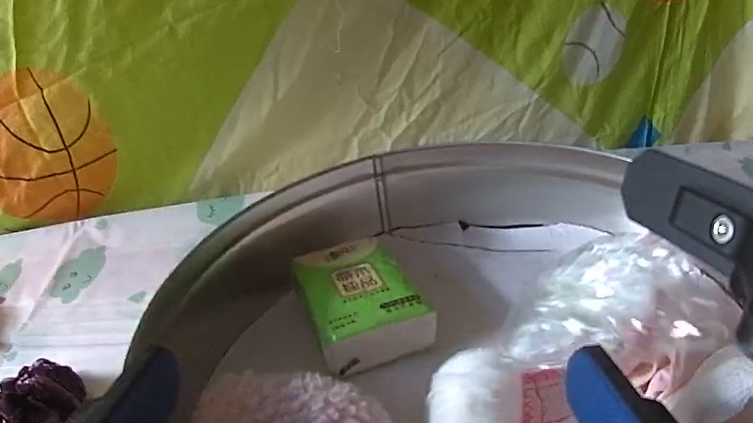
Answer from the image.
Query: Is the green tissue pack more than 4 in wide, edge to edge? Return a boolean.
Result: false
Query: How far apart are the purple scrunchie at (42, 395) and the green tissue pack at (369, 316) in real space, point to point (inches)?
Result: 6.5 in
